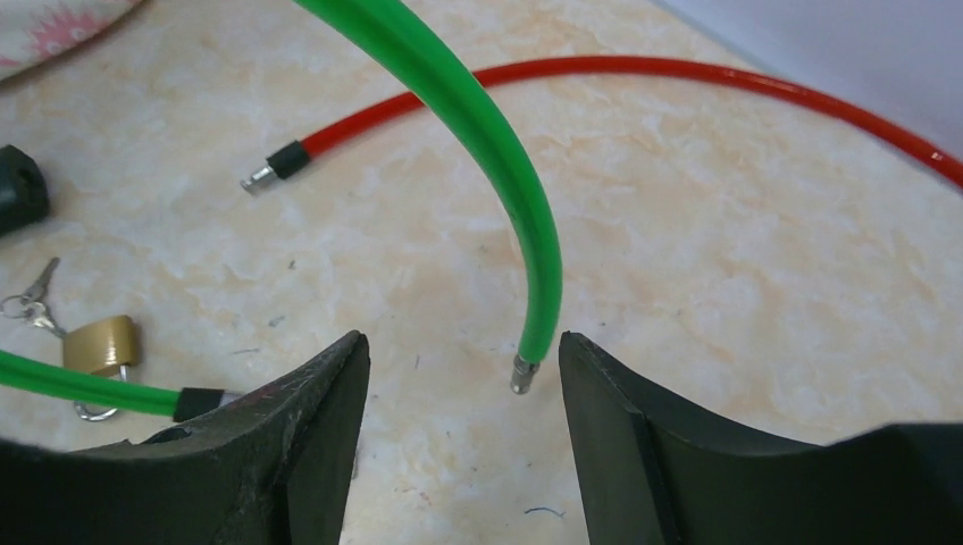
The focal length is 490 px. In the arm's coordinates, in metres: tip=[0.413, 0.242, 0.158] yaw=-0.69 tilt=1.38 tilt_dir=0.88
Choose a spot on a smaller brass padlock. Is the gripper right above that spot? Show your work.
Smaller brass padlock: at (101, 346)
Spot straight below the gripper: (473, 435)
Offset right in the image ≈ -0.214 m
Offset up in the image ≈ 0.047 m
Image right, in the arm's axes = (cos(yaw), sin(yaw)) = (cos(-0.69), sin(-0.69)) = (0.771, -0.637)
Image up, in the arm's axes = (-sin(yaw), cos(yaw)) = (0.637, 0.771)
Move = offset right × image right + offset up × image up = -0.214 × (0.771, -0.637) + 0.047 × (0.637, 0.771) = (-0.135, 0.173) m
Goal = tip + move = (0.413, 0.242) + (-0.135, 0.173) = (0.278, 0.415) m
Length of the move = √((-0.135)² + 0.173²) = 0.219 m
Lined up (within 0.02 m)? 0.219 ≥ 0.02, so no
